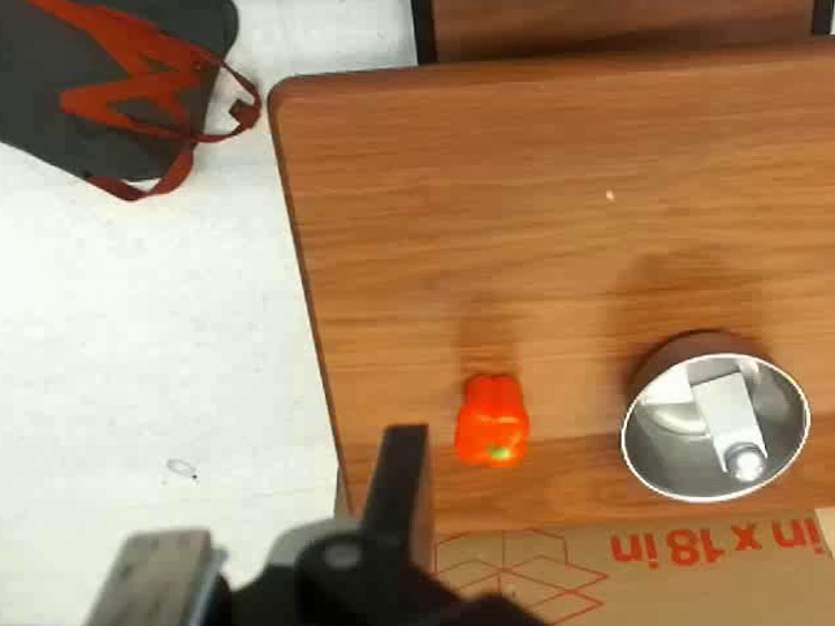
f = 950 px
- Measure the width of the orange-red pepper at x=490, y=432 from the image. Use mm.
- 44 millimeters
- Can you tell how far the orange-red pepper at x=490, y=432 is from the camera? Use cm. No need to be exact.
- 59 centimeters
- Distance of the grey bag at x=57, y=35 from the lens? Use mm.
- 1124 millimeters
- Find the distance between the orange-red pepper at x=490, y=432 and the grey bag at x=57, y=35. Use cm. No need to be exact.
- 87 centimeters
